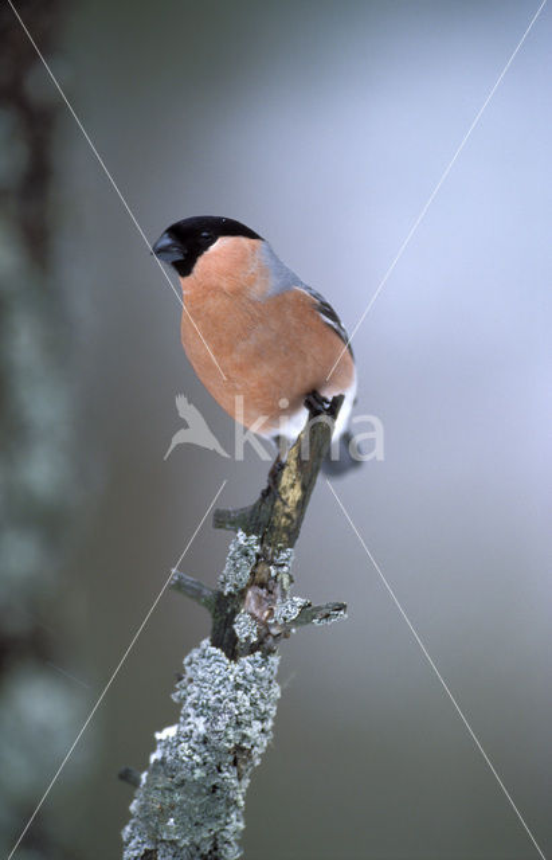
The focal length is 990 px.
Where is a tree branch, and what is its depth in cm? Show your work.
Location: (233, 667)
Opposite edges: (172, 856), (317, 397)
Size in pixels = √((317 - 172)² + (856 - 397)²) = 481 px
Physical size ≈ 19.5 cm
Depth = focal length × physical size / size in pixels = 990 × 19.5 / 481 = 40.1 cm
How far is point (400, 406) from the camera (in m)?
0.556
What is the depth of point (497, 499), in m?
0.561
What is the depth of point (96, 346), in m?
0.577
